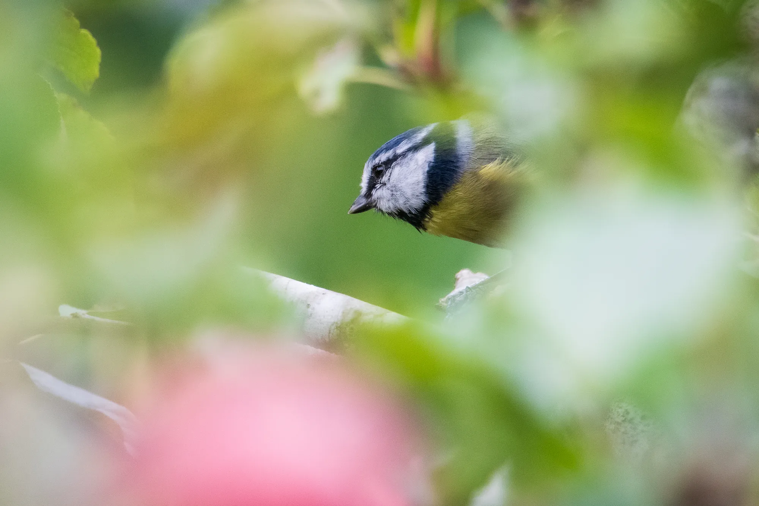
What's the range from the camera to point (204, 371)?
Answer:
About 171 mm.
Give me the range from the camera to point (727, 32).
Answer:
About 157 mm.
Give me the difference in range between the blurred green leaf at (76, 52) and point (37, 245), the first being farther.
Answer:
About 49 mm.
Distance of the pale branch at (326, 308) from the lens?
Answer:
About 216 mm.
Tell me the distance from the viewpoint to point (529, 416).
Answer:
About 149 mm.
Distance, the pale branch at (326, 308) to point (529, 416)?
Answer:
About 80 mm.
